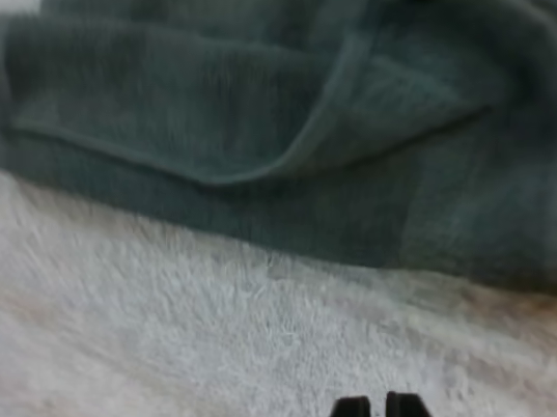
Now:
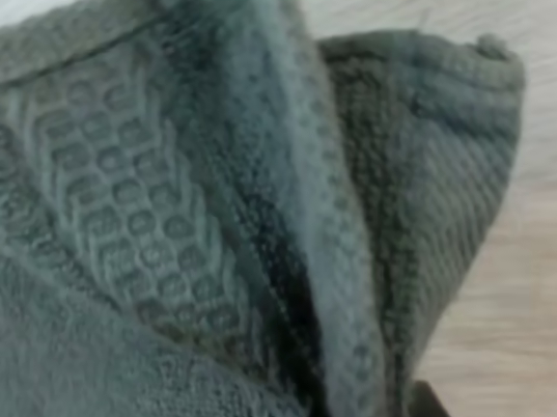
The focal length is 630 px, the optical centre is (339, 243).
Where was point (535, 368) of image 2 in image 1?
out of view
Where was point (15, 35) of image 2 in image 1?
out of view
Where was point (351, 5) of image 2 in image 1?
out of view
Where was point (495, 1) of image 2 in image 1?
out of view
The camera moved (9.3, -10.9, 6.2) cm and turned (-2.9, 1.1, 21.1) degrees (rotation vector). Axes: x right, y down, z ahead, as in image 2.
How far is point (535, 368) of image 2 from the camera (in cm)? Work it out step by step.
Match in image 1: out of view, so can't triangulate
Estimated depth ~ 14.8 cm
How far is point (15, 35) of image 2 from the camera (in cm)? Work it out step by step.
Match in image 1: out of view, so can't triangulate
Estimated depth ~ 14.4 cm
